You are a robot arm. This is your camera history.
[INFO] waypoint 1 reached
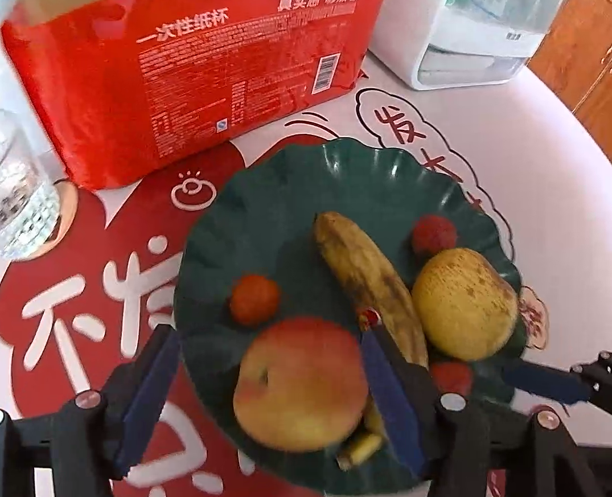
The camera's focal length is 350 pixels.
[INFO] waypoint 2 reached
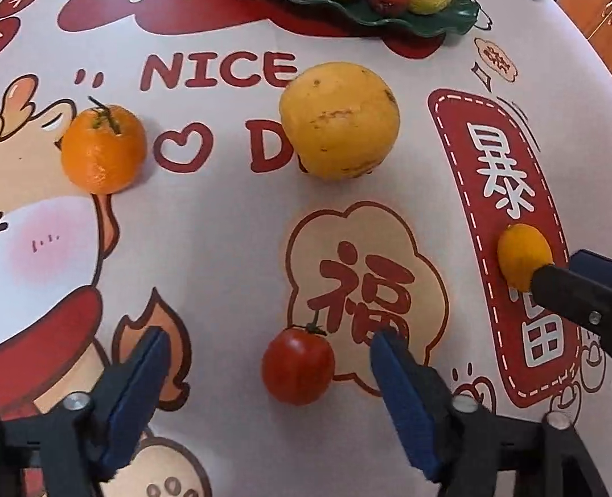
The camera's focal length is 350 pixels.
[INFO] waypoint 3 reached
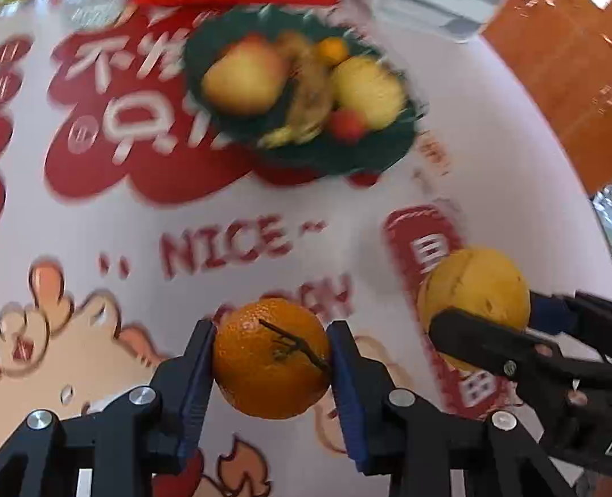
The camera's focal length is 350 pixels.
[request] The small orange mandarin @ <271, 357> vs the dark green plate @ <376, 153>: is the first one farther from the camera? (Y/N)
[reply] N
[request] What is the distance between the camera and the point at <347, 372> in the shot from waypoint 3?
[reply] I'd estimate 9.3 centimetres.
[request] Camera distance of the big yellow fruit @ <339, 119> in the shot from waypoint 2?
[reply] Roughly 12.5 centimetres.
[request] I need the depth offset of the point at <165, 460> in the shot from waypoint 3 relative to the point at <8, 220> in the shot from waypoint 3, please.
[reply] Approximately -12.4 centimetres.
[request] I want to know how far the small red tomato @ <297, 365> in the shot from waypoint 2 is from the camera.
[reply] The depth is 11.8 centimetres.
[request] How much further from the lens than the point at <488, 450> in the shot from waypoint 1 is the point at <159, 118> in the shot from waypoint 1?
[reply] 13.7 centimetres.
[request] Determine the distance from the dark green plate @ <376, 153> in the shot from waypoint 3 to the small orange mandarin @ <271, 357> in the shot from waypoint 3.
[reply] approx 24.6 centimetres
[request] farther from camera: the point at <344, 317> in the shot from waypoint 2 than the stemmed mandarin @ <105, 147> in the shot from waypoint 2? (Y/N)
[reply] Y
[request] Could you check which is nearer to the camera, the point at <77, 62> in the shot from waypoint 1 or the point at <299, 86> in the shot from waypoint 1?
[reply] The point at <77, 62> in the shot from waypoint 1.
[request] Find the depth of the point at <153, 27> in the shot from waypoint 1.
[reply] It's 14.0 centimetres away.
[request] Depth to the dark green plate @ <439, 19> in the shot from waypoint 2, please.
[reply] It's about 22.9 centimetres away.
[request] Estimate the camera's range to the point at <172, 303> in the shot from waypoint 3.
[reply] About 21.4 centimetres from the camera.
